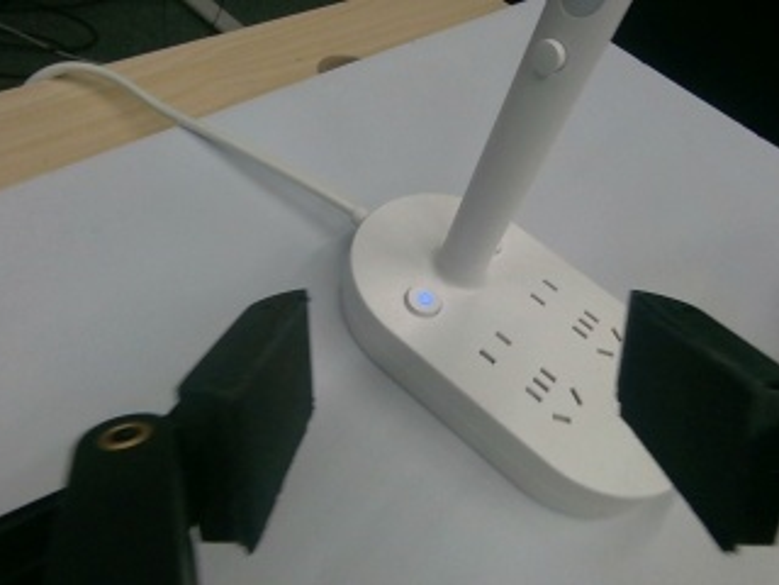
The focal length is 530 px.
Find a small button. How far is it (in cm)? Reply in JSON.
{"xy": [424, 298], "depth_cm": 22.9}
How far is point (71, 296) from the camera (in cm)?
22.4
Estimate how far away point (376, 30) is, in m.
0.45
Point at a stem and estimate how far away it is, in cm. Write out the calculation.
Position in the image: (512, 157)
Endpoints: (497, 116), (551, 145)
Apparent size = sqrt((551 - 497)^2 + (145 - 116)^2) = 61 px
Real size: about 2.1 cm
Depth = focal length * real size / apparent size = 530 * 2.1 / 61 = 18.2 cm
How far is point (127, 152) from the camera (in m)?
0.28
